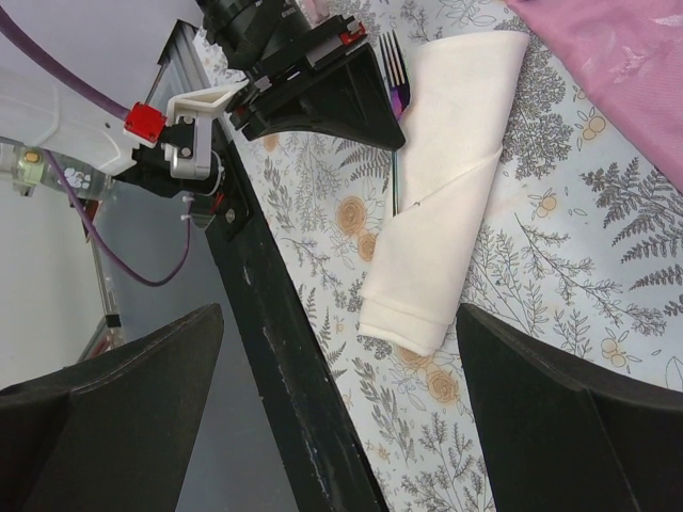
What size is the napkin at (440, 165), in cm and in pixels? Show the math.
Actual size ~ 24.6 cm
Endpoints: (397, 343), (473, 34)
Size in the image = sqrt((473 - 397)**2 + (343 - 34)**2) = 318 px
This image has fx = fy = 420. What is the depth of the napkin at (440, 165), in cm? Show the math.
Depth = focal length * actual size / size in the image = 420 * 24.6 / 318 = 32.5 cm
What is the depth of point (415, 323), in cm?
33.9
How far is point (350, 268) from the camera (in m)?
0.43
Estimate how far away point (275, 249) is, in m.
0.52
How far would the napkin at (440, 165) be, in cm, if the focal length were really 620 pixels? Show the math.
Depth = focal length * actual size / size in the image = 620 * 24.6 / 318 = 48.0 cm
